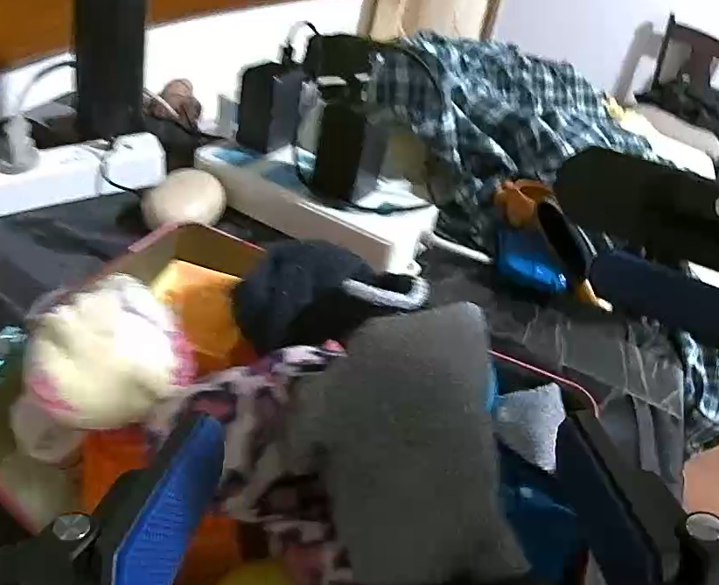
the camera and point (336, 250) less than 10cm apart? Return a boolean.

false

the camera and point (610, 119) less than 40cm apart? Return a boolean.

false

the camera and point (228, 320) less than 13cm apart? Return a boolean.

false

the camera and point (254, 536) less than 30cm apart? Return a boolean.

true

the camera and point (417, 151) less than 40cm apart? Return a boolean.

false

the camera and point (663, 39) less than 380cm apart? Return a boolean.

true

